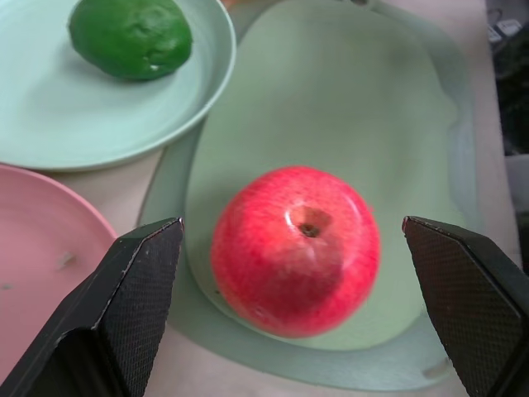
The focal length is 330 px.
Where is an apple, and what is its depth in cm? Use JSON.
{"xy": [296, 248], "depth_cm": 12.3}
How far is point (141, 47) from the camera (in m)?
0.19
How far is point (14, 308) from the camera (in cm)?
16.0
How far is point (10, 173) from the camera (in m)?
0.17
